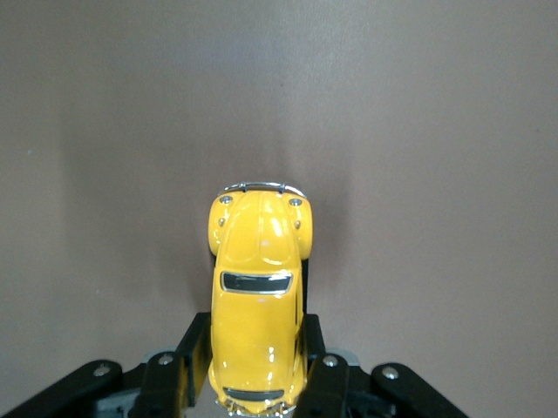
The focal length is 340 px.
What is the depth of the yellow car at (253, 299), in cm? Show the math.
Real span ~ 3.8 cm
Edges: (212, 299), (302, 299)
Apparent span = 302 - 212 = 90 px
Depth = focal length * real span / apparent span = 340 * 3.8 / 90 = 14.4 cm
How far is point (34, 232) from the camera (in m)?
0.16
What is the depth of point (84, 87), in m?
0.16
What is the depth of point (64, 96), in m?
0.16
